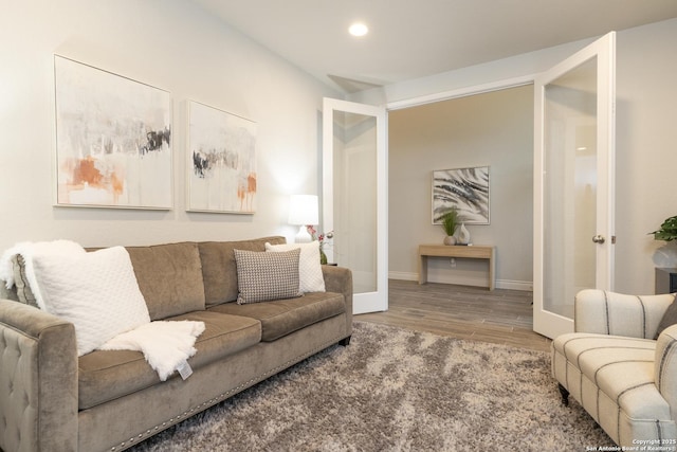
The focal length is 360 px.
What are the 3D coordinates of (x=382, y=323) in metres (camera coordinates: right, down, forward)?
(0.44, 0.98, 3.58)

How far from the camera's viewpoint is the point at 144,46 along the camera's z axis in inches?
97.0

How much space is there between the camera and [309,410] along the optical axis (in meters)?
1.87

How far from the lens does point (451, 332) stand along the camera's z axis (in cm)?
326

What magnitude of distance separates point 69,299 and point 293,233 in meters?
2.49

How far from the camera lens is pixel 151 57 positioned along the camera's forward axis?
8.23 ft

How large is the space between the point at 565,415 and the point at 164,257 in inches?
94.3

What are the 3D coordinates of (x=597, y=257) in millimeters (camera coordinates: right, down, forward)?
(1964, 241, 2703)

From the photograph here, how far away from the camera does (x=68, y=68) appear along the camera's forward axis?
2.06 meters

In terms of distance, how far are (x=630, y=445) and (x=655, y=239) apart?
2329 millimetres

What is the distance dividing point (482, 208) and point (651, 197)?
9.20 feet

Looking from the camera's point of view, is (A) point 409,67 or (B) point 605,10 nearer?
(B) point 605,10

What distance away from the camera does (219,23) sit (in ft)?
9.87

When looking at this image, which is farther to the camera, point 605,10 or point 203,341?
point 605,10

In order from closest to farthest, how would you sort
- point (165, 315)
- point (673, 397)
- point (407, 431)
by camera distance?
point (673, 397) → point (407, 431) → point (165, 315)

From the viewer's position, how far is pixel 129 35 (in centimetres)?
238

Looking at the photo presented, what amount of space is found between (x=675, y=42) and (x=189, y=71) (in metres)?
3.96

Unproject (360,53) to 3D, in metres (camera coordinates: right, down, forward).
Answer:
(0.22, -1.75, 3.61)

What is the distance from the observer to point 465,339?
120 inches

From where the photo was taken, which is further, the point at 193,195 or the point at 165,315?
the point at 193,195

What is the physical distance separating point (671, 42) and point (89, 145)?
14.6 feet

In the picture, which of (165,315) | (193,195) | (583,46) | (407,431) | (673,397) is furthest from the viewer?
(583,46)

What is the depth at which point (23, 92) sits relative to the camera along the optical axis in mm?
1899
